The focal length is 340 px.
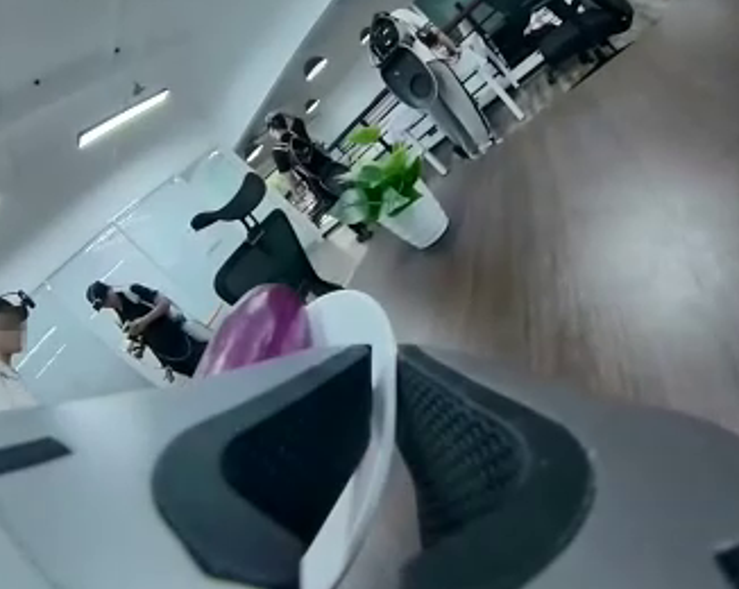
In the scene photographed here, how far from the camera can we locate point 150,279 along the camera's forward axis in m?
4.043

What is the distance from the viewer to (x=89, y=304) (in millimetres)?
3578

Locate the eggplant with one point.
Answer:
[248,327]

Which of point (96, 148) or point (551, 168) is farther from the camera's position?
point (96, 148)

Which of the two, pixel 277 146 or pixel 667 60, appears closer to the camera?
pixel 667 60

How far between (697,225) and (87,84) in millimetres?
5211

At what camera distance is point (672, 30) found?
0.316 meters

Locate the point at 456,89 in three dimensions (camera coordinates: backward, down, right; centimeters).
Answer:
(-208.9, -143.7, 63.2)

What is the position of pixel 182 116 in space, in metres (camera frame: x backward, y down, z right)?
(-4.604, -2.652, -3.077)

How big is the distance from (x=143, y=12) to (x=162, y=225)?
273.3 centimetres

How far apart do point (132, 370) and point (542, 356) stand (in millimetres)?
4521

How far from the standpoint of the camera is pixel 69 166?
354.6 cm

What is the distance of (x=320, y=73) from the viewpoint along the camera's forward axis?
4.887m

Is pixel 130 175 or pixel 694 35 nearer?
pixel 694 35

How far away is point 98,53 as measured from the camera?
8.969 ft

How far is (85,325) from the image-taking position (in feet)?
11.495

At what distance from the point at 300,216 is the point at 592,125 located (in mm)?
5188

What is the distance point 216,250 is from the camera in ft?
14.916
